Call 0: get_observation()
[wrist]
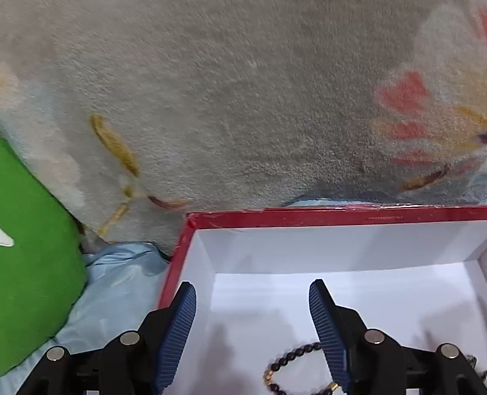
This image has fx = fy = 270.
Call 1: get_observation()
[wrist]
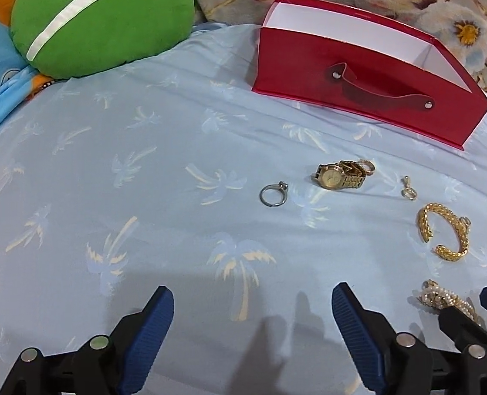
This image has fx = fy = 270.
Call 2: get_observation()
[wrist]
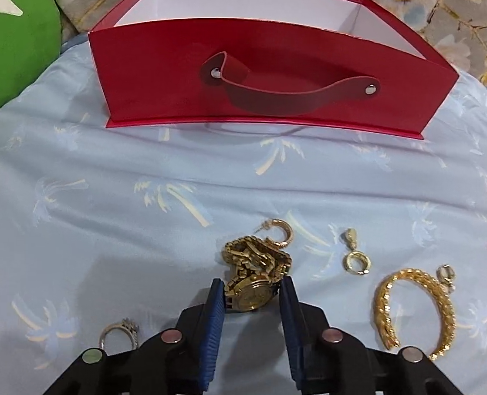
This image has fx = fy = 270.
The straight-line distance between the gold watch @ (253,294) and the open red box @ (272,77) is 6.2 inches.
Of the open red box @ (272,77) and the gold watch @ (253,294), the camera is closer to the gold watch.
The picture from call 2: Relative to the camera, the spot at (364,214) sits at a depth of 6.5 inches.
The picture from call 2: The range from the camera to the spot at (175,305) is 4.7 inches.
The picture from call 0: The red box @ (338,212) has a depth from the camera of 7.8 inches.
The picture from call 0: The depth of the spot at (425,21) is 4.7 inches.
